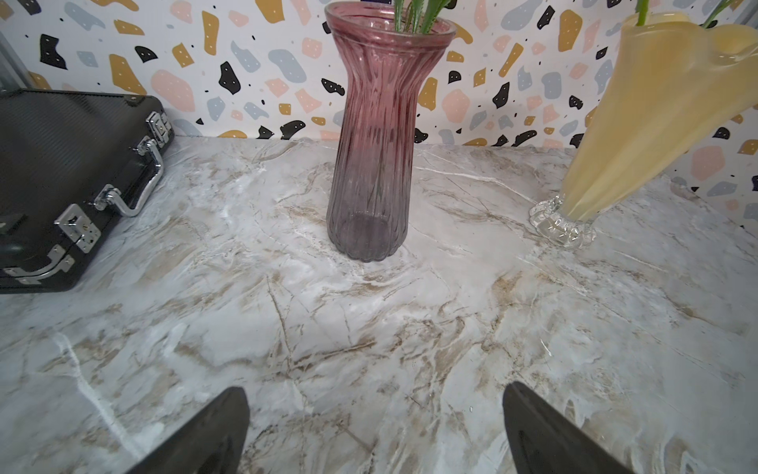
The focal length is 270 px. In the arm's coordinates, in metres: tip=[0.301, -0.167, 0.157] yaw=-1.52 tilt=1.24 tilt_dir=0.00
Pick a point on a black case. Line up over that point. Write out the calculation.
Black case: at (83, 143)
Spot straight below the gripper: (350, 460)
Offset right in the image ≈ -0.334 m
Offset up in the image ≈ 0.269 m
Image right, in the arm's axes = (cos(yaw), sin(yaw)) = (cos(-1.52), sin(-1.52)) = (0.051, -0.999)
Image up, in the arm's axes = (-sin(yaw), cos(yaw)) = (0.999, 0.051)
Move = offset right × image right + offset up × image up = -0.334 × (0.051, -0.999) + 0.269 × (0.999, 0.051) = (0.252, 0.347) m
New position = tip + move = (0.301, -0.167) + (0.252, 0.347) = (0.553, 0.180) m
Distance to move = √(0.252² + 0.347²) = 0.429 m
Lined up to begin with (within 0.02 m)? 0.429 ≥ 0.02, so no
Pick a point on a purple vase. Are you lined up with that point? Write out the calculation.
Purple vase: at (388, 60)
Spot straight below the gripper: (350, 460)
Offset right in the image ≈ 0.004 m
Offset up in the image ≈ 0.189 m
Image right, in the arm's axes = (cos(yaw), sin(yaw)) = (cos(-1.52), sin(-1.52)) = (0.051, -0.999)
Image up, in the arm's axes = (-sin(yaw), cos(yaw)) = (0.999, 0.051)
Move = offset right × image right + offset up × image up = 0.004 × (0.051, -0.999) + 0.189 × (0.999, 0.051) = (0.189, 0.006) m
New position = tip + move = (0.301, -0.167) + (0.189, 0.006) = (0.490, -0.161) m
Distance to move = √(0.189² + 0.006²) = 0.189 m
Lined up (within 0.02 m)? 0.189 ≥ 0.02, so no
